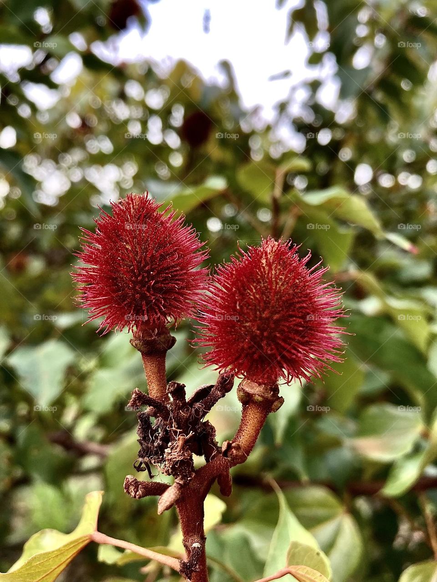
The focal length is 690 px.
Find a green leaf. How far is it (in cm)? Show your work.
Location: (351, 211)
Edges: (296, 193), (414, 246)
Span in the image = √((414 - 296)² + (246 - 193)²) = 129 px
True span ≈ 6.3 cm
Distance from the camera = focal length · true span / span in the image = 690 · 6.3 / 129 = 33.7 cm
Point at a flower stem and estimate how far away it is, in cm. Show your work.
Location: (251, 425)
Edges: (241, 449), (260, 402)
Span in the image = √((260 - 241)² + (449 - 402)²) = 51 px
True span ≈ 1.4 cm
Distance from the camera = focal length · true span / span in the image = 690 · 1.4 / 51 = 18.9 cm
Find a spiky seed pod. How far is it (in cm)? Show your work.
Location: (271, 316)
Edges: (203, 300), (343, 332)
Span in the image = √((343 - 203)² + (332 - 300)²) = 144 px
True span ≈ 4.1 cm
Distance from the camera = focal length · true span / span in the image = 690 · 4.1 / 144 = 19.6 cm
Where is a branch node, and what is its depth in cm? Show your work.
Location: (143, 488)
Edges: (124, 486), (166, 489)
Span in the image = √((166 - 124)² + (489 - 486)²) = 42 px
True span ≈ 1.1 cm
Distance from the camera = focal length · true span / span in the image = 690 · 1.1 / 42 = 18.1 cm
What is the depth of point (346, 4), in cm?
47.8
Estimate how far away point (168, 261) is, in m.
0.199
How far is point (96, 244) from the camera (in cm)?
20.4
